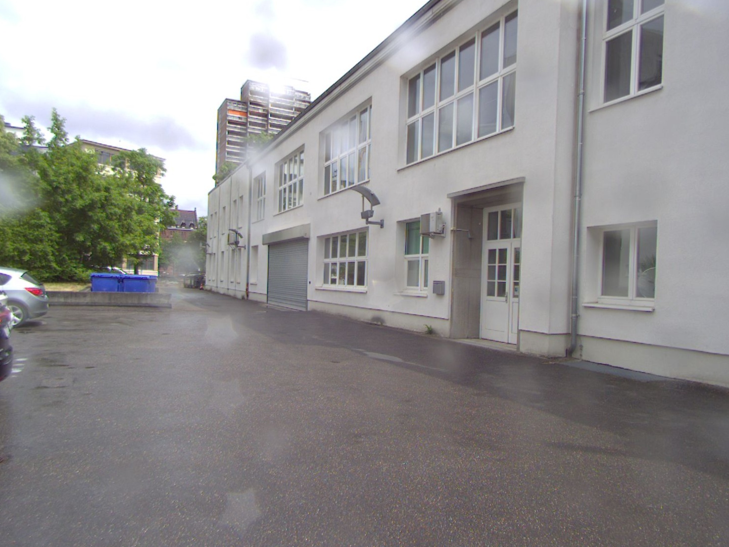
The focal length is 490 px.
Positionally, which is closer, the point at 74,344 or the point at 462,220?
the point at 74,344

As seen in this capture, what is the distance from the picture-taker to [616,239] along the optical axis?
45.6ft

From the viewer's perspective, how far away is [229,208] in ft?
117

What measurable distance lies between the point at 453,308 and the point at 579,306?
3.35 m

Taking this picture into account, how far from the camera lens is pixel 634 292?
929cm

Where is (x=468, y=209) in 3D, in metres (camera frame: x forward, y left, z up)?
(12.70, -2.63, 1.57)

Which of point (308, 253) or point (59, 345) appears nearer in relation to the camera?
point (59, 345)

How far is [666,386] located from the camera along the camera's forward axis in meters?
8.42

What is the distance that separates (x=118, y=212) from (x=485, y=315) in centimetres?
2254

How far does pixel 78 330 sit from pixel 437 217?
9097mm

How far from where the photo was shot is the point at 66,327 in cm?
1128

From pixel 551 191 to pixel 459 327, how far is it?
4.18 metres

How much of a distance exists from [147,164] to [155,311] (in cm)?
4196

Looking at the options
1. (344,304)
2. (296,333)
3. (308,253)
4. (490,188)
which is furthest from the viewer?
(308,253)

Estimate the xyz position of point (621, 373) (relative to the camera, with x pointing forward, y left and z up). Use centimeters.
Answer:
(856, -430, -162)

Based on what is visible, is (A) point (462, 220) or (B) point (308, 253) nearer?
(A) point (462, 220)

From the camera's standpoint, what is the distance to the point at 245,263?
102 feet

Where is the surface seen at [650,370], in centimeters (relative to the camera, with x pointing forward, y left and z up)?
(863, -480, -157)

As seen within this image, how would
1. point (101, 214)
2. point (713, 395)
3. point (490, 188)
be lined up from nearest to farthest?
point (713, 395), point (490, 188), point (101, 214)

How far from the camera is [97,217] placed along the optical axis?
24412mm

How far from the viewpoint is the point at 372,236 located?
16.2 m

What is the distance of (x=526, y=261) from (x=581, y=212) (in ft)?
4.40

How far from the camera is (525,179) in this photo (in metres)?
10.4
